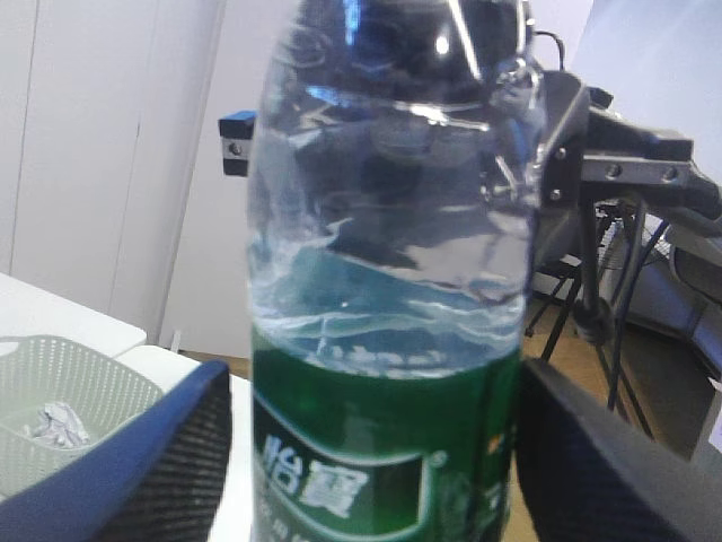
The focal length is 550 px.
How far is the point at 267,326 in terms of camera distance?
0.308 ft

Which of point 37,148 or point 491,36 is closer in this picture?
point 491,36

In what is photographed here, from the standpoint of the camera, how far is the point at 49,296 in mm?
952

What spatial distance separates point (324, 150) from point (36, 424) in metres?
0.674

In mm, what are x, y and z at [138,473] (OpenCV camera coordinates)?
(-31, 30, 77)

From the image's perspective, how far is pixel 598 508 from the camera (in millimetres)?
82

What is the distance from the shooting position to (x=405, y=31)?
3.36 inches

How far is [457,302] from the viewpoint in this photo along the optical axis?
0.090m

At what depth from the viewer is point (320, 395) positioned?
0.090 m

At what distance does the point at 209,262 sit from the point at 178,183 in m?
0.294

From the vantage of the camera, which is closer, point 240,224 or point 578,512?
point 578,512

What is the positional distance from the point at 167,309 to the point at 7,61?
104.1 cm

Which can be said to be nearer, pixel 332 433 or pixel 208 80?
pixel 332 433

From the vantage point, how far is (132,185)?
1646 mm

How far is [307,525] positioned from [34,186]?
4.763ft

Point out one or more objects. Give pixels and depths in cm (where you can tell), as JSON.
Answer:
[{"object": "basket", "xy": [67, 396], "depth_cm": 67.6}, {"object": "water bottle", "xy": [385, 225]}]

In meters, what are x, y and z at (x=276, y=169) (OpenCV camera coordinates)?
(-0.014, -0.014, 0.092)

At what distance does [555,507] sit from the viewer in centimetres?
9.8
